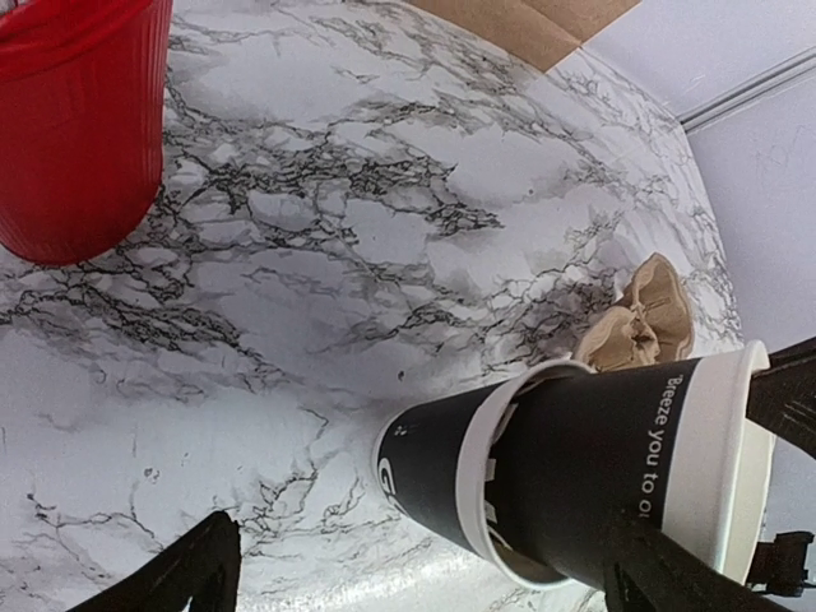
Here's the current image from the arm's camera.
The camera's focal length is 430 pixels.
<question>Which direction in the camera image, right or left, would you advise sending the gripper so it ends up farther from the cup?</question>
<answer>left</answer>
<question>Which way, left or right, should the cup be pushed, as seen from the camera, to bring it to the middle of the picture?</question>
<answer>left</answer>
<question>In photo terms, if a rope tied to the brown paper bag at (539, 31) is pulled leftwards, does the brown paper bag at (539, 31) move toward the centre or away from the centre?</question>
<answer>toward the centre</answer>
<question>To move the brown paper bag at (539, 31) farther from the middle of the picture, which way would it have to go, left or right?</question>
<answer>right</answer>
